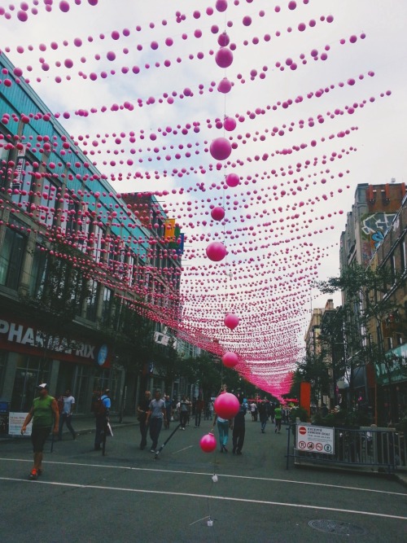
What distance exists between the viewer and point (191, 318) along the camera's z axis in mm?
20969

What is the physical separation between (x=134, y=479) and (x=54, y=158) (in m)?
18.9

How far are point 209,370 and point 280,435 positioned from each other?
91.6 ft

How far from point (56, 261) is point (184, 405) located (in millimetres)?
9634

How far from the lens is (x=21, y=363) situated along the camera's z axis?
2142 cm

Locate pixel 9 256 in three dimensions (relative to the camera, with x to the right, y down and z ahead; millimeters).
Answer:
(-8893, -708, 20500)

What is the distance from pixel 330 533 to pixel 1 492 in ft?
16.0

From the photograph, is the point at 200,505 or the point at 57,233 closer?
the point at 200,505

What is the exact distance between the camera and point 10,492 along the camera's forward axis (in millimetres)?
6855

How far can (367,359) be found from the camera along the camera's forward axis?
68.8 ft

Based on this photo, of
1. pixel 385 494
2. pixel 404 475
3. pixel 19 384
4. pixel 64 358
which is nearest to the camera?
pixel 385 494

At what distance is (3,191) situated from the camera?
18797 millimetres

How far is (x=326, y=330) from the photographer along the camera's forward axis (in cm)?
3084

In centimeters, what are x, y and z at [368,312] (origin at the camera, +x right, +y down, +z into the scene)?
(695, 172, 1886)

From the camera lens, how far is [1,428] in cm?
1552

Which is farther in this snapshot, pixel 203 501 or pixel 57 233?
pixel 57 233

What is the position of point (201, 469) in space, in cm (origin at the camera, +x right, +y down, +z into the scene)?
(-5, 456, 1032)

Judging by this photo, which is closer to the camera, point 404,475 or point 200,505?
point 200,505

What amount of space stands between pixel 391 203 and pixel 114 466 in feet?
112

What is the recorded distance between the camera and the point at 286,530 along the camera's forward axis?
5.65 metres

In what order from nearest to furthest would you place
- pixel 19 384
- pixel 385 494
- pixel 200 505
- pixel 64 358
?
pixel 200 505
pixel 385 494
pixel 19 384
pixel 64 358

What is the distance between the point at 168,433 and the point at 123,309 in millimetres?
10568

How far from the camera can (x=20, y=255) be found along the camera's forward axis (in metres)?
21.3
